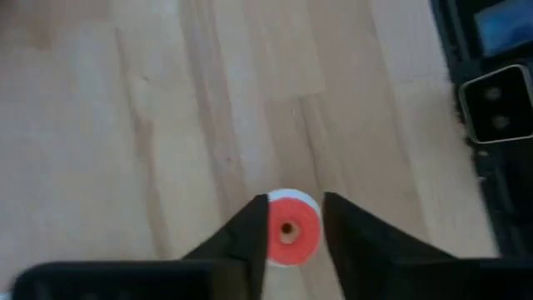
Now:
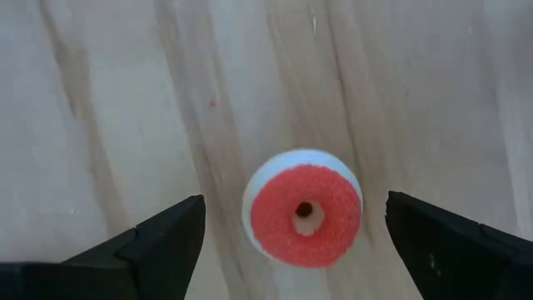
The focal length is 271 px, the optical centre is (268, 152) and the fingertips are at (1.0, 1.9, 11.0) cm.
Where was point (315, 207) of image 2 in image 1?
[294, 226]
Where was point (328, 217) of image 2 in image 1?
[302, 231]
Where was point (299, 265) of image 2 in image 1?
[284, 264]
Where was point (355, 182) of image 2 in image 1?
[317, 209]
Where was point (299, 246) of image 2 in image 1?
[284, 251]
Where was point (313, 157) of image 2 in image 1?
[292, 194]
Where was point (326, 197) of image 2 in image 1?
[300, 218]
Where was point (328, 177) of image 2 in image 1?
[302, 206]
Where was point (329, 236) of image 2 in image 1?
[302, 243]
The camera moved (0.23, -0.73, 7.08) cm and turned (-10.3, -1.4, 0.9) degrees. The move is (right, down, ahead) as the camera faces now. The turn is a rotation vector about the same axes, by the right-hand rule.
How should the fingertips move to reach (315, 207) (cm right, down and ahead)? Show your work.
Same point in image 1: (294, 226)
Lens distortion: small
Corrected for the turn = (294, 226) rotated by (10.3, 1.4, -0.9) degrees = (301, 175)
Parallax in y = 175 - 207 = -32 px
Pixels from centre = 175 - 152 = 23 px
Depth = (focal length * move down - pixels from centre * move ahead) / parallax = (271 * (-0.73) - 23 * 7.08) / (-32) = (-197.83 - 162.84) / (-32) = -360.67 / (-32) = 11.3 cm
Right of the camera = (x - centre x) * depth / focal length = (315 - 268) * 11.3 / 271 = 2.0 cm
Down from the camera = (y - centre y) * depth / focal length = (207 - 152) * 11.3 / 271 = 2.3 cm
From the fingertips = (right, down, depth) - fingertips = (2.0, 2.3, 11.3) - (1.0, 1.9, 11.0) = (1.0, 0.4, 0.3) cm
If I closed now, would that point be between the fingertips? yes
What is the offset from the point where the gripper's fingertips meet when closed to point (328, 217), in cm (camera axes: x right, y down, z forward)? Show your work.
Same point in image 1: (302, 231)
Lens distortion: small
Corrected for the turn = (302, 231) rotated by (10.3, 1.4, -0.9) degrees = (308, 180)
Parallax in y = 180 - 217 = -37 px
Pixels from centre = 180 - 152 = 28 px
Depth = (focal length * move down - pixels from centre * move ahead) / parallax = (271 * (-0.73) - 28 * 7.08) / (-37) = (-197.83 - 198.24) / (-37) = -396.07 / (-37) = 10.7 cm
Right of the camera = (x - centre x) * depth / focal length = (328 - 268) * 10.7 / 271 = 2.4 cm
Down from the camera = (y - centre y) * depth / focal length = (217 - 152) * 10.7 / 271 = 2.6 cm
From the fingertips = (right, down, depth) - fingertips = (2.4, 2.6, 10.7) - (1.0, 1.9, 11.0) = (1.4, 0.7, -0.3) cm
If I closed now, would that point be between the fingertips? yes
